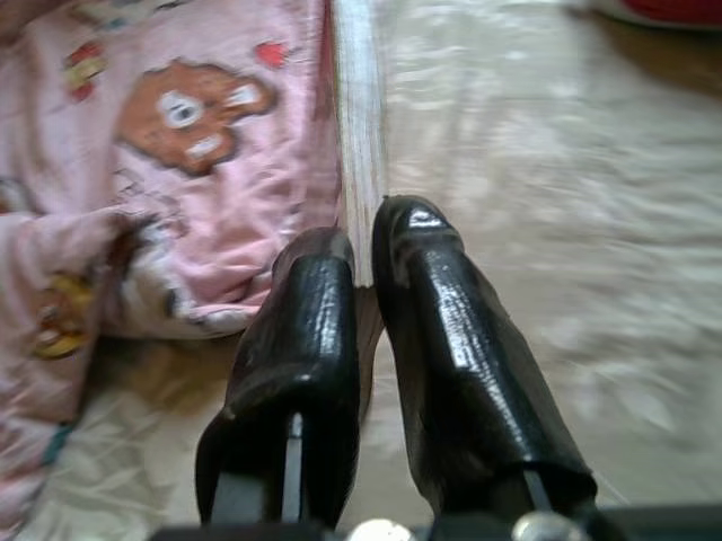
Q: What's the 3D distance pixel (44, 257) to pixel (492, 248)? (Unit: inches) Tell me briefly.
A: Going straight from pixel (44, 257) to pixel (492, 248) covers 15.2 inches.
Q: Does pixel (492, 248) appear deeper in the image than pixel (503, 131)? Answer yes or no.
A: no
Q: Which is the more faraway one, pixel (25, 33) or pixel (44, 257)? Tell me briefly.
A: Between pixel (25, 33) and pixel (44, 257), the one lying at greater depth is pixel (25, 33).
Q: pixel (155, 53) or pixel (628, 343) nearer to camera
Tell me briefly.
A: Between pixel (155, 53) and pixel (628, 343), the one closer to the camera is pixel (628, 343).
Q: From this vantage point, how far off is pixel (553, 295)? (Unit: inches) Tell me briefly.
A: Relative to the camera, pixel (553, 295) sits at a depth of 15.5 inches.
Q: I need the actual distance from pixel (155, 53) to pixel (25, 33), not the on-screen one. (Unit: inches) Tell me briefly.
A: A string stretched from pixel (155, 53) to pixel (25, 33) would measure 9.1 inches.
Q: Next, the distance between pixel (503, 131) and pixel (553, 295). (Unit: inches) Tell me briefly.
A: The straight-line distance between pixel (503, 131) and pixel (553, 295) is 8.5 inches.
